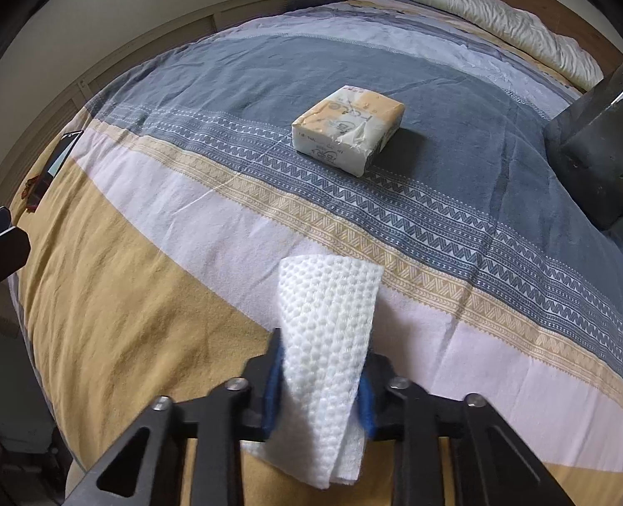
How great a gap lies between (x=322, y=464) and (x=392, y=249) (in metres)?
0.109

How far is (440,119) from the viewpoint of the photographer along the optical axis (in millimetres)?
182

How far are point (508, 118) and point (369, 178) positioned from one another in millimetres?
193

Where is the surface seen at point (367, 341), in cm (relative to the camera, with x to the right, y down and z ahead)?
(2.1, 3.3, 9.4)

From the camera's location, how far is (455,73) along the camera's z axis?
9.13 inches

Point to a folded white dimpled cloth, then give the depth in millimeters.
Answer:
[327,352], 92 millimeters

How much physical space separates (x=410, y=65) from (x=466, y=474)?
34.4 centimetres

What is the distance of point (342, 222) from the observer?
14.6 cm

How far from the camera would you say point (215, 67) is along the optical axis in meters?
0.253

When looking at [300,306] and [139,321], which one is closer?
[300,306]

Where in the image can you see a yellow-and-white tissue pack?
(348, 129)

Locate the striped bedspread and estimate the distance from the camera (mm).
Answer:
(146, 298), 133 mm

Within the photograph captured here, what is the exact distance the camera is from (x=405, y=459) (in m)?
0.047

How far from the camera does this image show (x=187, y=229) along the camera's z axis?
0.153 m

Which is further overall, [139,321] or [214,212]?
[214,212]

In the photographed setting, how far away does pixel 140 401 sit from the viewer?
0.105 meters

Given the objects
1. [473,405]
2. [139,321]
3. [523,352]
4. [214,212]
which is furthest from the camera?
[214,212]

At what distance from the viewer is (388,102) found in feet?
0.523

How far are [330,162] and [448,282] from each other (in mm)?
101

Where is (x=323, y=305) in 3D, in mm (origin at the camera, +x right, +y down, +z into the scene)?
(5, 20, 101)
